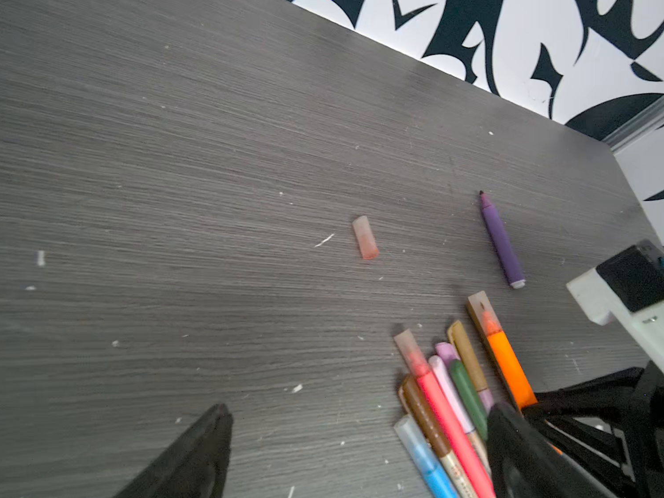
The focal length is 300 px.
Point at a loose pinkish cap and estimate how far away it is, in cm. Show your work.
Location: (365, 238)
Edges: (358, 218), (372, 258)
Size in pixels = √((372 - 358)² + (258 - 218)²) = 42 px
Real size ≈ 3.8 cm
Depth = focal length · real size / size in pixels = 300 · 3.8 / 42 = 27.1 cm
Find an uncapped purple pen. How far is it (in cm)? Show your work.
Location: (500, 239)
Edges: (481, 191), (519, 289)
Size in pixels = √((519 - 481)² + (289 - 191)²) = 105 px
Real size ≈ 12.3 cm
Depth = focal length · real size / size in pixels = 300 · 12.3 / 105 = 35.1 cm
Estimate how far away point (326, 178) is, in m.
0.30
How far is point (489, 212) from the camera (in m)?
0.37
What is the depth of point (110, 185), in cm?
21.7
